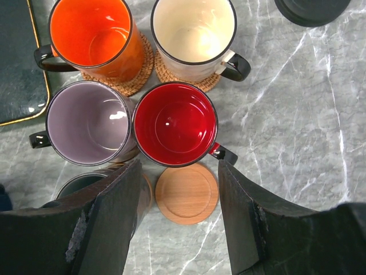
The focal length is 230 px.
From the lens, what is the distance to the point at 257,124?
321mm

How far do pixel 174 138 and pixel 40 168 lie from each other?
202mm

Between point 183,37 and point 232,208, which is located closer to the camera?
point 232,208

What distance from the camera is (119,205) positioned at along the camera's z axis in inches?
4.09

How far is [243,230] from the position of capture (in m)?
0.079

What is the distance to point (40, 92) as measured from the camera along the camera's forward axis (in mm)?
323

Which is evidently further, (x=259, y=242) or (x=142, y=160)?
(x=142, y=160)

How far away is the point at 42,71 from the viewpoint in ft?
1.062

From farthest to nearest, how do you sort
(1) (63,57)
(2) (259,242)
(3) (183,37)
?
(3) (183,37), (1) (63,57), (2) (259,242)

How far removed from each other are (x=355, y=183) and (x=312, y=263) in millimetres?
355

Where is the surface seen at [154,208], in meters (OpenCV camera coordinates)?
(-0.048, 0.103, 0.323)

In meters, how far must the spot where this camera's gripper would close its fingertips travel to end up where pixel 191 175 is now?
0.171

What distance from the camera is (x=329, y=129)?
1.049 ft

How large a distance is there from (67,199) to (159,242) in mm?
273

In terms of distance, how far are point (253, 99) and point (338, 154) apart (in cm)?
14.6

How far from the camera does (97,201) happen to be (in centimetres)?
8.0

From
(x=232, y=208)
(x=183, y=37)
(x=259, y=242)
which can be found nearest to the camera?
(x=259, y=242)

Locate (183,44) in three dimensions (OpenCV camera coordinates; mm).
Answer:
(-6, -126, 309)

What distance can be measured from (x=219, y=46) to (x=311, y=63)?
0.150 metres

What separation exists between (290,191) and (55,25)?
359 mm

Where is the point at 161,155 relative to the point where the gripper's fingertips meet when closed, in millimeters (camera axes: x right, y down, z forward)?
(-24, 3, 110)

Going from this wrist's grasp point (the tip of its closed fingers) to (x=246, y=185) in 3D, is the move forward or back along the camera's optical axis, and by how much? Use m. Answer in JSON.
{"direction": "back", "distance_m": 0.052}

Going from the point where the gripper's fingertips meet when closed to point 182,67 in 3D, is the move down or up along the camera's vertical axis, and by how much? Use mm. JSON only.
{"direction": "up", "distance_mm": 92}

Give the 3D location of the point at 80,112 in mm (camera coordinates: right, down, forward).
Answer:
(-134, -30, 282)

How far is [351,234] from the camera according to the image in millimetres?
32

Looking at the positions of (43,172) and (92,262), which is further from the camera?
(43,172)

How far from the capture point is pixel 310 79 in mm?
320
